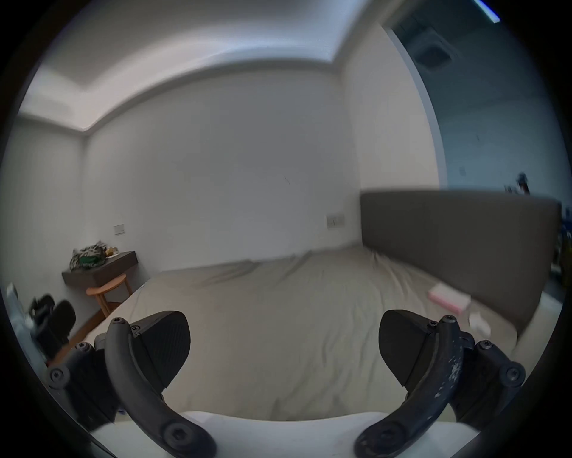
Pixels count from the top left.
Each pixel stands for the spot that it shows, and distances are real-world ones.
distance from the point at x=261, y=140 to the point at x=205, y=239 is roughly 96 centimetres
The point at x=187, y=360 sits 43 centimetres from the camera.
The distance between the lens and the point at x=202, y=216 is 131 centimetres.
